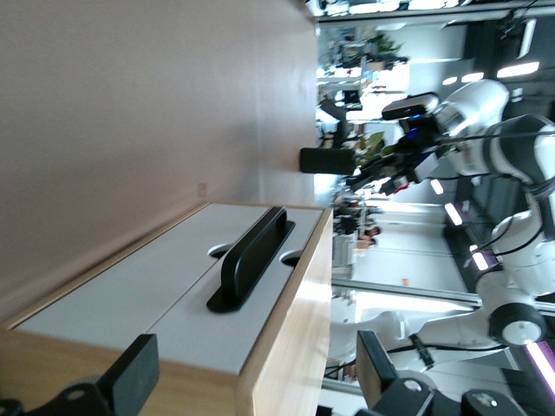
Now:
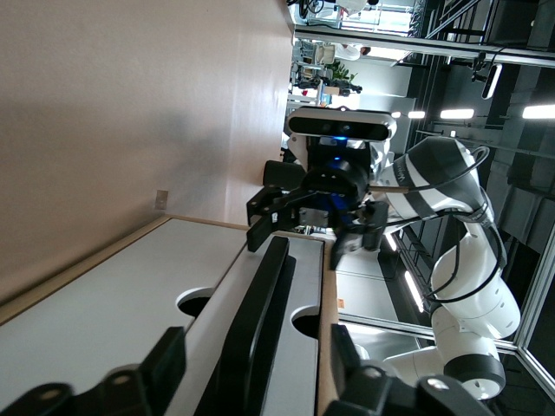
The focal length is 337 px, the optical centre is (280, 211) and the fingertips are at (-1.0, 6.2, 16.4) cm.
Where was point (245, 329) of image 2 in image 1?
[237, 254]
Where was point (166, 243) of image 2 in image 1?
[205, 219]
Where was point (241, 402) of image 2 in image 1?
[233, 291]
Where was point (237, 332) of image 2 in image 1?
[232, 255]
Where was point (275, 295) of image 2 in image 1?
[268, 241]
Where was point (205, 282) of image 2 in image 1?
[229, 240]
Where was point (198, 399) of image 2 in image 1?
[214, 294]
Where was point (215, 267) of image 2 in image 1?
[237, 231]
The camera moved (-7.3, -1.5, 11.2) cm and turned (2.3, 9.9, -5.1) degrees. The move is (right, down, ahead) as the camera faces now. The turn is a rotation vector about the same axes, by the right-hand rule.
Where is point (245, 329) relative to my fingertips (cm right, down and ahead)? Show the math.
Same point in image 1: (237, 254)
Lens distortion: small
With the camera's turn undone = (237, 254) rotated by (-2.3, -9.9, 5.1) degrees = (171, 263)
Parallax in x = 171 - 245 = -74 px
Pixels from centre = 171 - 280 = -109 px
Depth = (focal length × move right - pixels from centre × move ahead) / parallax = (337 × (-7.3) - (-109) × 11.2) / (-74) = (-2460.1 - (-1220.8)) / (-74) = -1239.3 / (-74) = 16.7 cm
Right of the camera = (x - centre x) × depth / focal length = (245 - 280) × 16.7 / 337 = -1.7 cm
Down from the camera = (y - centre y) × depth / focal length = (329 - 211) × 16.7 / 337 = 5.8 cm
Offset = (right, down, depth) - fingertips = (-1.7, 5.8, 16.7) - (-1.0, 6.2, 16.4) = (-0.7, -0.4, 0.3) cm
Between the fingers? yes
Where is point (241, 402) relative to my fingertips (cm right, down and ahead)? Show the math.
Same point in image 1: (233, 291)
Lens distortion: small
With the camera's turn undone = (233, 291) rotated by (-2.3, -9.9, 5.1) degrees = (163, 302)
Parallax in y = 302 - 402 = -100 px
Pixels from centre = 302 - 211 = 91 px
Depth = (focal length × move down - pixels from centre × move ahead) / parallax = (337 × (-1.5) - 91 × 11.2) / (-100) = (-505.5 - 1019.2) / (-100) = -1524.7 / (-100) = 15.2 cm
Right of the camera = (x - centre x) × depth / focal length = (241 - 280) × 15.2 / 337 = -1.8 cm
Down from the camera = (y - centre y) × depth / focal length = (402 - 211) × 15.2 / 337 = 8.6 cm
Offset = (right, down, depth) - fingertips = (-1.8, 8.6, 15.2) - (-1.0, 6.2, 16.4) = (-0.8, 2.4, -1.2) cm
Between the fingers? no
